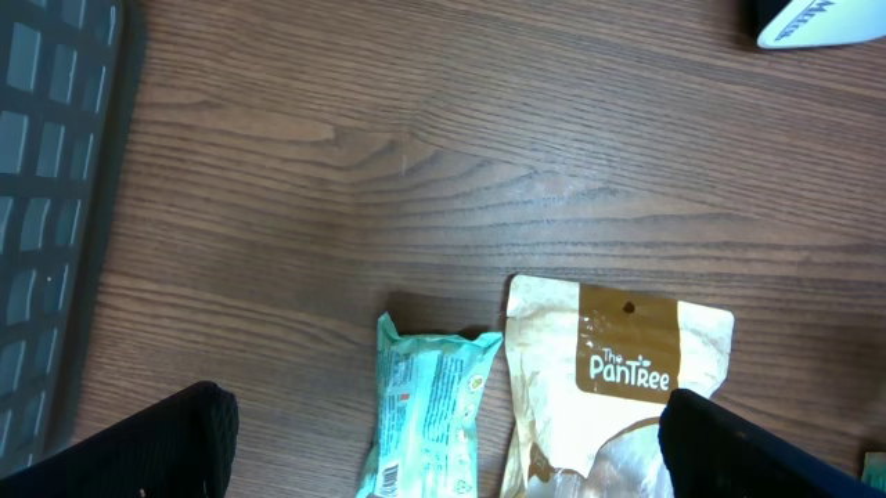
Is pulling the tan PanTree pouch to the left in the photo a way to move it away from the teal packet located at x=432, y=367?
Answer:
no
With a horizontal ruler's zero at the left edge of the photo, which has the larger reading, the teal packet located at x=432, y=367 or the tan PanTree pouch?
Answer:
the tan PanTree pouch
